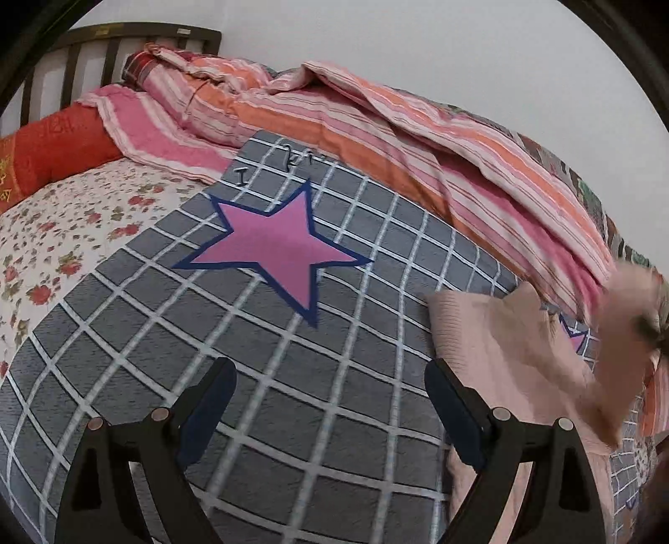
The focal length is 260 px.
Query: Need depth of the pale pink knit sweater at x=502, y=347 from the camera. No need to be exact. Tell me briefly.
Result: Looking through the camera, the pale pink knit sweater at x=502, y=347 is about 226mm away.
Query: Need depth of the pink star at x=276, y=247 from the camera. No need to be exact. Tell me briefly.
Result: Looking through the camera, the pink star at x=276, y=247 is about 237mm away.
Query: Need depth of the grey checked blanket at x=293, y=377 from the camera. No need to be exact. Tell me briefly.
Result: Looking through the camera, the grey checked blanket at x=293, y=377 is about 151mm away.
Query: Need depth of point x=329, y=473 from the camera. No need to be exact. Tell me briefly.
Result: Looking through the camera, point x=329, y=473 is about 113mm away.
Query: Need depth of point x=296, y=70 from the camera. No need to be exact. Tell me briefly.
Result: Looking through the camera, point x=296, y=70 is about 302mm away.
Query: Need depth of point x=251, y=370 from the camera. No need to be exact. Tell me briefly.
Result: Looking through the camera, point x=251, y=370 is about 144mm away.
